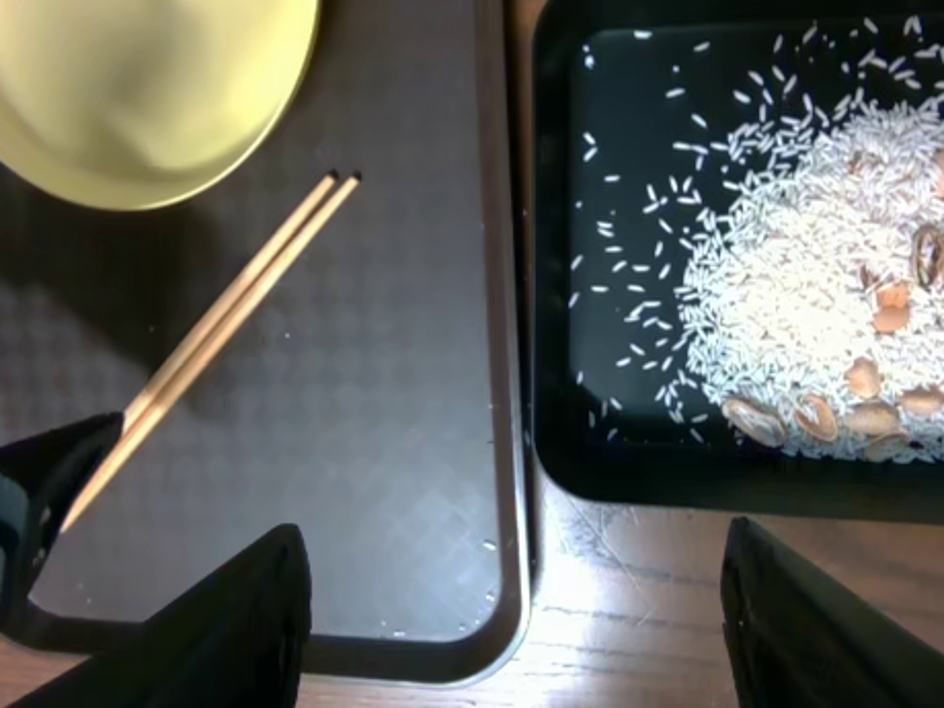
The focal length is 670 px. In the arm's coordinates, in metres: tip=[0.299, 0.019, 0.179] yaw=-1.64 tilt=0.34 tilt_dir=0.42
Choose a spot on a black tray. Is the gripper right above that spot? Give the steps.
Black tray: pixel (612, 421)
Going straight down, the gripper lands at: (579, 361)
Offset right in the picture ≈ 0.015 m
Offset up in the picture ≈ -0.025 m
Picture right, in the arm's axes = (cos(yaw), sin(yaw)) = (cos(-1.64), sin(-1.64)) = (-0.069, -0.998)
Picture up, in the arm's axes = (-sin(yaw), cos(yaw)) = (0.998, -0.069)
Move = offset right · picture right + offset up · picture up = 0.015 · (-0.069, -0.998) + (-0.025) · (0.998, -0.069) = (-0.026, -0.013) m
New position = tip + move = (0.299, 0.019) + (-0.026, -0.013) = (0.273, 0.006) m
Distance to move = √((-0.026)² + (-0.013)²) = 0.029 m
Lined up (within 0.02 m)? 0.029 ≥ 0.02, so no
